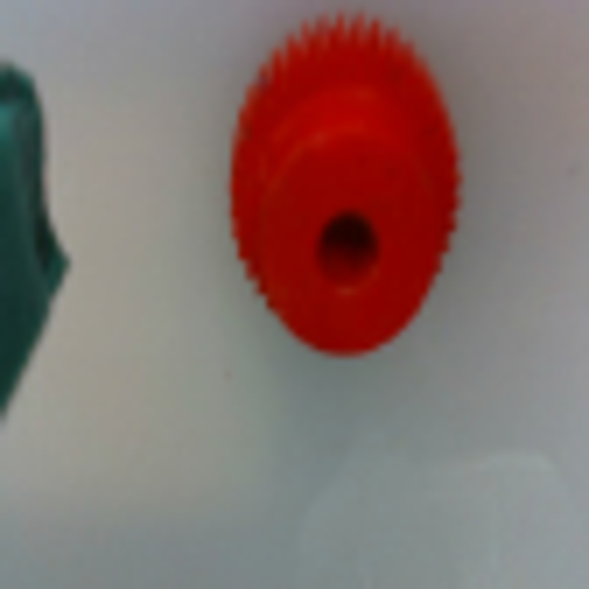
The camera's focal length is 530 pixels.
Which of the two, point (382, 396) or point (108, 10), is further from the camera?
point (382, 396)
